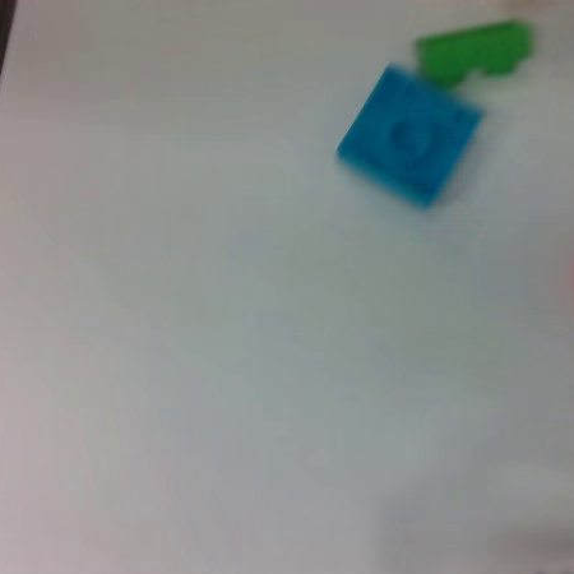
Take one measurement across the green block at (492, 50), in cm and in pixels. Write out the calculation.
Actual size ≈ 3.4 cm
Edges: (420, 65), (532, 43)
Size in the image = √((532 − 420)² + (65 − 43)²) = 114 px
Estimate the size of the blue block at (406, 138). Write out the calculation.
Actual size ≈ 3.2 cm
Edges: (382, 182), (436, 89)
Size in the image = √((436 − 382)² + (182 − 89)²) = 108 px
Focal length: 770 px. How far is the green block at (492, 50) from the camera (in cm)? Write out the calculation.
Depth = focal length × actual size ÷ size in the image = 770 × 3.4 ÷ 114 = 23.0 cm
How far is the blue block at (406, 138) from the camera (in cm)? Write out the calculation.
Depth = focal length × actual size ÷ size in the image = 770 × 3.2 ÷ 108 = 22.8 cm
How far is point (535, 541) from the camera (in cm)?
22.2
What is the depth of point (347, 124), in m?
0.240
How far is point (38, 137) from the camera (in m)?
0.239
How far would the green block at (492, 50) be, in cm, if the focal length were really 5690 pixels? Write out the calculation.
Depth = focal length × actual size ÷ size in the image = 5690 × 3.4 ÷ 114 = 169.7 cm
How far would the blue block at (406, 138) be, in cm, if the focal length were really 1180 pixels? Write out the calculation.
Depth = focal length × actual size ÷ size in the image = 1180 × 3.2 ÷ 108 = 35.0 cm
